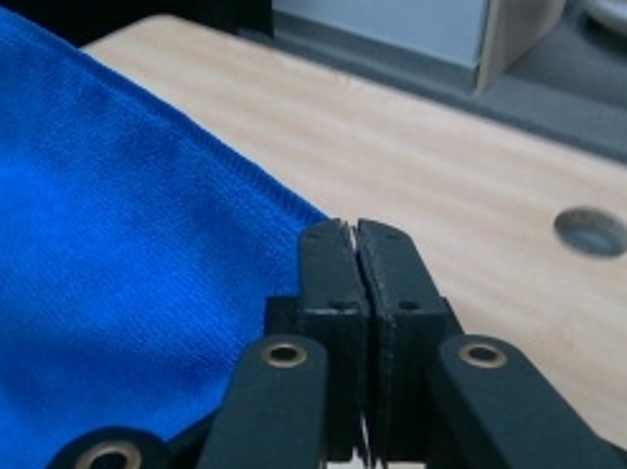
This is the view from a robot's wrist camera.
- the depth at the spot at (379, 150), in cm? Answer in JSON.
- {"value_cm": 45.4}
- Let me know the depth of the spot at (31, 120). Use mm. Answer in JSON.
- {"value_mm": 214}
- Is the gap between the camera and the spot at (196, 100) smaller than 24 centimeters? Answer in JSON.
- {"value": false}
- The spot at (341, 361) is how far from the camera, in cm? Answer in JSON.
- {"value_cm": 8.0}
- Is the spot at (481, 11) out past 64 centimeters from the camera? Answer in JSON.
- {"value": true}
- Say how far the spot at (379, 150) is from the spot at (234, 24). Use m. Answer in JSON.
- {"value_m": 1.413}
